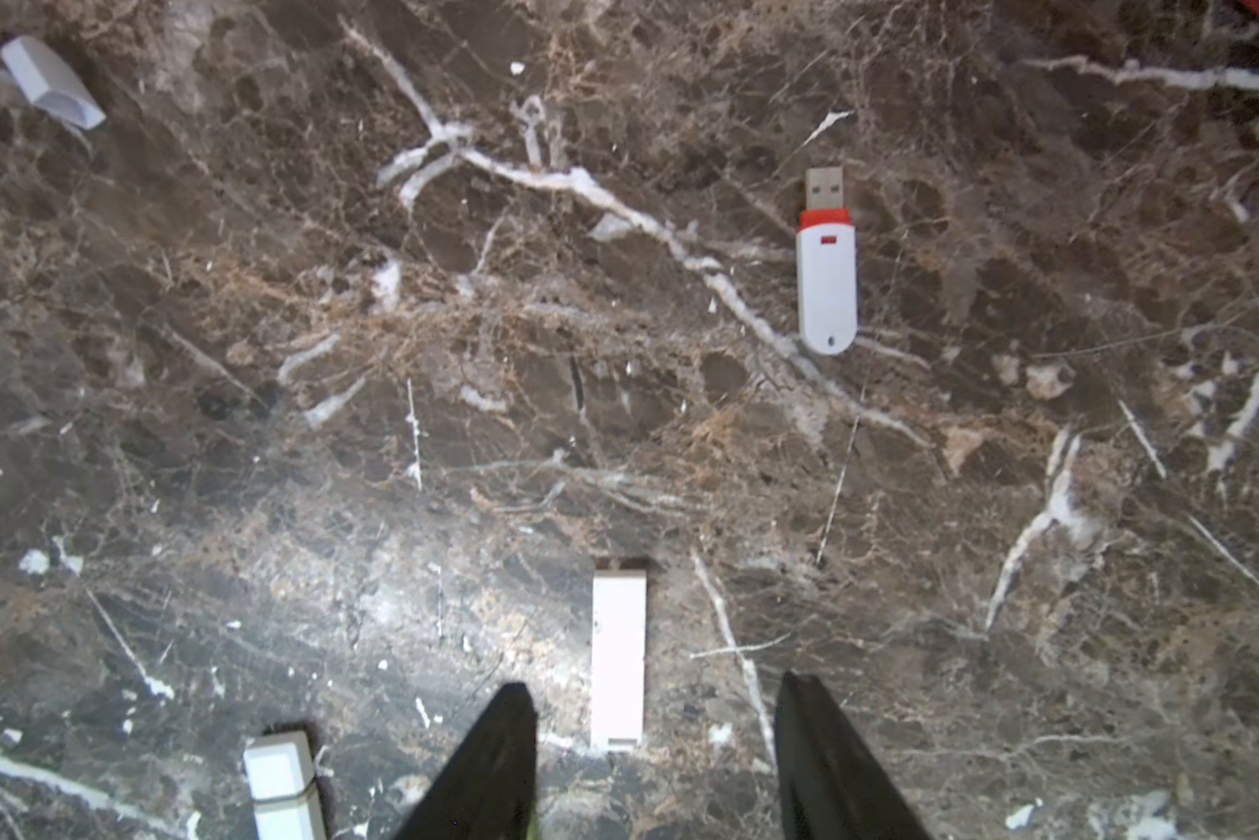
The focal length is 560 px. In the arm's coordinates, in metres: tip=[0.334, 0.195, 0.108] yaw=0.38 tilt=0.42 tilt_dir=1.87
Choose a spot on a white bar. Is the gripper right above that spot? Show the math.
White bar: at (619, 585)
Where the gripper would land: (651, 533)
Gap right in the picture ≈ -0.011 m
Gap up in the picture ≈ -0.014 m
Picture right, in the arm's axes = (cos(yaw), sin(yaw)) = (cos(0.38), sin(0.38)) = (0.929, 0.371)
Picture up, in the arm's axes = (-sin(yaw), cos(yaw)) = (-0.371, 0.929)
Move = gap right × picture right + gap up × picture up = -0.011 × (0.929, 0.371) + (-0.014) × (-0.371, 0.929) = (-0.005, -0.017) m
New position = tip + move = (0.334, 0.195) + (-0.005, -0.017) = (0.329, 0.178) m
Length of the move = √((-0.005)² + (-0.017)²) = 0.018 m
Lined up (within 0.02 m)? 0.018 < 0.02, so yes
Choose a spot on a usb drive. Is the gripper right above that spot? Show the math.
Usb drive: at (824, 243)
Where the gripper would land: (651, 533)
Gap right in the picture ≈ 0.055 m
Gap up in the picture ≈ 0.091 m
Picture right, in the arm's axes = (cos(yaw), sin(yaw)) = (cos(0.38), sin(0.38)) = (0.929, 0.371)
Picture up, in the arm's axes = (-sin(yaw), cos(yaw)) = (-0.371, 0.929)
Move = gap right × picture right + gap up × picture up = 0.055 × (0.929, 0.371) + 0.091 × (-0.371, 0.929) = (0.017, 0.105) m
New position = tip + move = (0.334, 0.195) + (0.017, 0.105) = (0.351, 0.300) m
Length of the move = √(0.017² + 0.105²) = 0.106 m
Lined up (within 0.02 m)? 0.106 ≥ 0.02, so no
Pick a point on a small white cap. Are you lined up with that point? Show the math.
Small white cap: at (279, 766)
Where the gripper would land: (651, 533)
Gap right in the picture ≈ -0.124 m
Gap up in the picture ≈ -0.071 m
Picture right, in the arm's axes = (cos(yaw), sin(yaw)) = (cos(0.38), sin(0.38)) = (0.929, 0.371)
Picture up, in the arm's axes = (-sin(yaw), cos(yaw)) = (-0.371, 0.929)
Move = gap right × picture right + gap up × picture up = -0.124 × (0.929, 0.371) + (-0.071) × (-0.371, 0.929) = (-0.089, -0.112) m
New position = tip + move = (0.334, 0.195) + (-0.089, -0.112) = (0.245, 0.083) m
Length of the move = √((-0.089)² + (-0.112)²) = 0.143 m
Lined up (within 0.02 m)? 0.143 ≥ 0.02, so no
